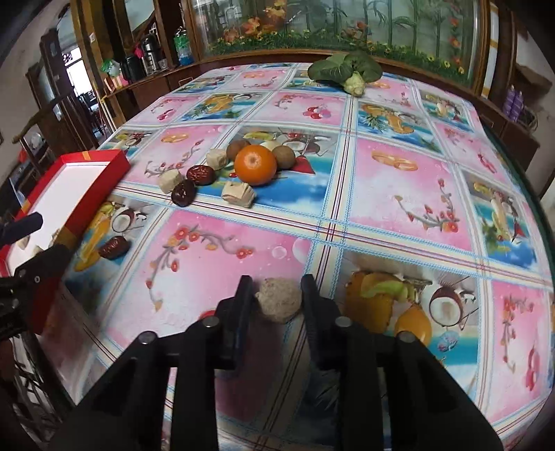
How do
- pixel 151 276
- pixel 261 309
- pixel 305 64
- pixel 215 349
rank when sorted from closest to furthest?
pixel 215 349 → pixel 261 309 → pixel 151 276 → pixel 305 64

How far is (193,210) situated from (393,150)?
215mm

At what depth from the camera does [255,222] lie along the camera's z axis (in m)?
0.157

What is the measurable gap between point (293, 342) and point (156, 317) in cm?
8.9

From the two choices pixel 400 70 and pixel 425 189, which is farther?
pixel 400 70

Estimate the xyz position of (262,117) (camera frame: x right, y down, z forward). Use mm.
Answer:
(-17, -152, 263)

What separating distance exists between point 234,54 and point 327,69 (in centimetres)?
102.7

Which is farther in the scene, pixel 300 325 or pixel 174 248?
pixel 174 248

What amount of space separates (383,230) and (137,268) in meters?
0.190

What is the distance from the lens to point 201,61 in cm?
100.1

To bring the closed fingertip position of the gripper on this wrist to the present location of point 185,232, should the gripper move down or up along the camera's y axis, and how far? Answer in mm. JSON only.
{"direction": "up", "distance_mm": 34}

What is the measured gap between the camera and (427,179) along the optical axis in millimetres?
171

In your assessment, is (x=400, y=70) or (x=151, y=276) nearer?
(x=151, y=276)

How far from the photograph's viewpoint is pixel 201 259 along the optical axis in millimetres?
142

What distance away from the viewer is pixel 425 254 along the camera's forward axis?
128 millimetres

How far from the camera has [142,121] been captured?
0.325 m

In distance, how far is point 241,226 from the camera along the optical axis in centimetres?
15.7

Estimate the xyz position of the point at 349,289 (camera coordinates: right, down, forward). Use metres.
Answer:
(0.045, 0.037, 0.121)

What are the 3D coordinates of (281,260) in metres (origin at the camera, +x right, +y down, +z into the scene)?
(0.004, 0.020, 0.137)

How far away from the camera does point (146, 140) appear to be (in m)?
0.277

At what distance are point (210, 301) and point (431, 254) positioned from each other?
158 mm

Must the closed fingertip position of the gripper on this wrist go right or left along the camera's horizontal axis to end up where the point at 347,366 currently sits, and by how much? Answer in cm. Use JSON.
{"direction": "right", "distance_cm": 2.2}

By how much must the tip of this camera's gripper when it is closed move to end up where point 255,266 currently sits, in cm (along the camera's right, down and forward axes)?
(-1.4, -1.2, 0.7)

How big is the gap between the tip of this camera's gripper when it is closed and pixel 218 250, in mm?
48

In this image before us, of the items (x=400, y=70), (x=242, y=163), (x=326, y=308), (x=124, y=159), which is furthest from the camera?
(x=400, y=70)

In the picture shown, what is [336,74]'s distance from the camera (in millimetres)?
298

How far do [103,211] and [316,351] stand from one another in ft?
0.825
